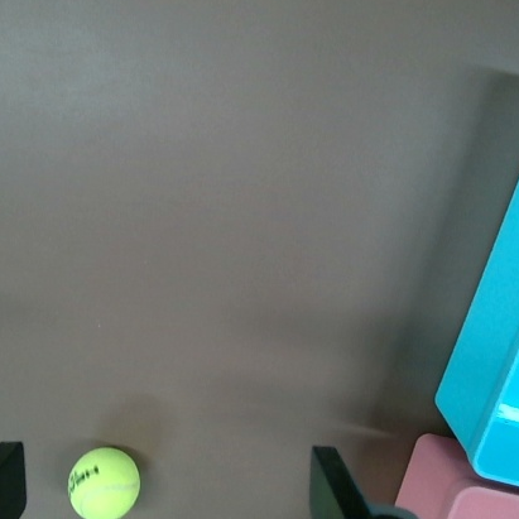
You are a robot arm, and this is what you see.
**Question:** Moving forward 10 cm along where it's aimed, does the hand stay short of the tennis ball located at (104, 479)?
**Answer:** Yes

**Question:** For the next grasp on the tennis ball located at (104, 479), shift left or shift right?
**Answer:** left

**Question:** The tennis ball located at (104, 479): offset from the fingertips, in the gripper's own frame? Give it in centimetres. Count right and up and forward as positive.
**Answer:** -7.4, -14.6, +24.9

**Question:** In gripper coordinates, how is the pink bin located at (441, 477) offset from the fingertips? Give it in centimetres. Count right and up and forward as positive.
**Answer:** +20.7, -12.9, +21.6

